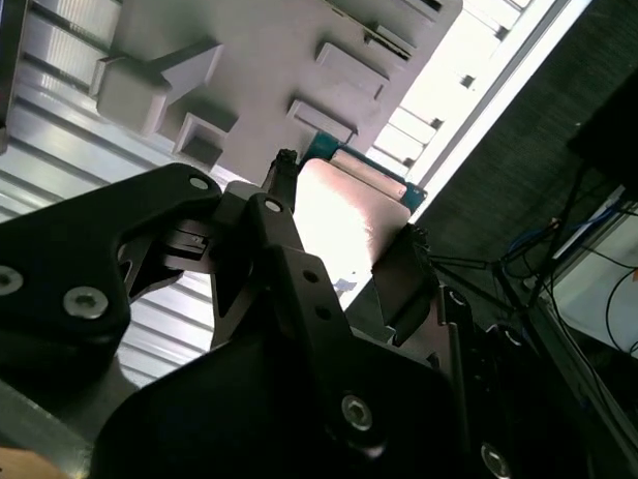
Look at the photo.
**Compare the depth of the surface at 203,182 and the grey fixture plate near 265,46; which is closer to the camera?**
The surface at 203,182.

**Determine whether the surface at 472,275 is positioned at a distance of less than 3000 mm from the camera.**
Yes.

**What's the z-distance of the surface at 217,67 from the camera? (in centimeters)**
Around 32.0 cm.

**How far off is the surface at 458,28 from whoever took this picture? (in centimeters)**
Around 30.7 cm.

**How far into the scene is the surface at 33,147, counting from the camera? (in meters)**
Around 0.365 m.

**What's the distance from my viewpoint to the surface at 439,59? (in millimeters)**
Around 319 mm.

